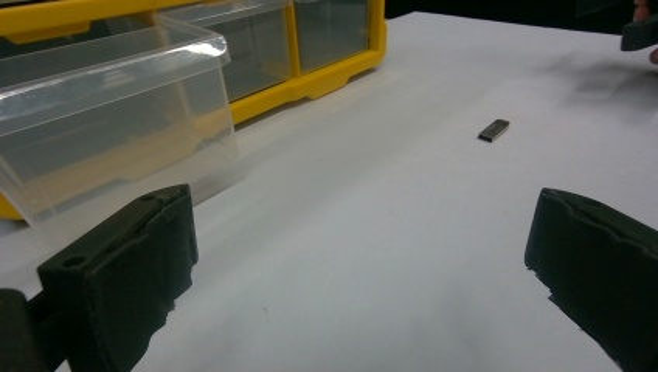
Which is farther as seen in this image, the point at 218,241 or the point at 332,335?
the point at 218,241

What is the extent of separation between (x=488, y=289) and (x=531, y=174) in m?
0.115

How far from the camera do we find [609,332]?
0.068m

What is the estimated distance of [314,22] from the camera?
330mm

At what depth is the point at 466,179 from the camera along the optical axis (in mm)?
240

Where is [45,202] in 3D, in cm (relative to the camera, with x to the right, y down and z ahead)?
(-13.8, 0.8, 16.2)

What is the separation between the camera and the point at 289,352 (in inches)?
5.84

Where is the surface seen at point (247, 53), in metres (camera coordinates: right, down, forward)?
(-0.071, -0.116, 0.293)

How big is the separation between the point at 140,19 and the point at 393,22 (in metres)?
0.498

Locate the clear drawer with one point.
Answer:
[109,109]

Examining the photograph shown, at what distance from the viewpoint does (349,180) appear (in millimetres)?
244

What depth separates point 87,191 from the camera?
6.85 inches

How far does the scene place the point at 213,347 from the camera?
15.2 cm

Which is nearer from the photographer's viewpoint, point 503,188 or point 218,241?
point 218,241

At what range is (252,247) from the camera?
199 millimetres

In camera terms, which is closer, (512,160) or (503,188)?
(503,188)

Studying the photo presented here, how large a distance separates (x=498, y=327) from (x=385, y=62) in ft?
1.218

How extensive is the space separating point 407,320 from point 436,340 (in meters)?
0.015
